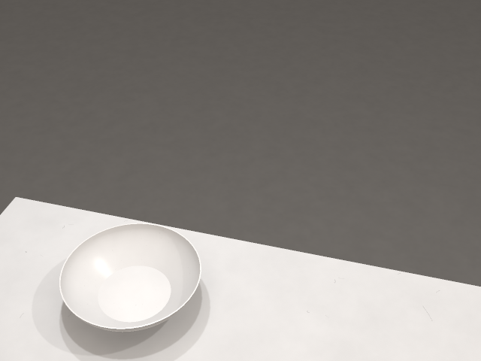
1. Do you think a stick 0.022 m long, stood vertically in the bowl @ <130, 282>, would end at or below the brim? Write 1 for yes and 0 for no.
1
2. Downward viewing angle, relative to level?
approx. 39°
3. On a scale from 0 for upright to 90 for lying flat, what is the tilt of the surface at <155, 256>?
approx. 54°
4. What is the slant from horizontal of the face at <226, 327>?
approx. 0°
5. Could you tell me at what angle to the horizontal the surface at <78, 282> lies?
approx. 42°
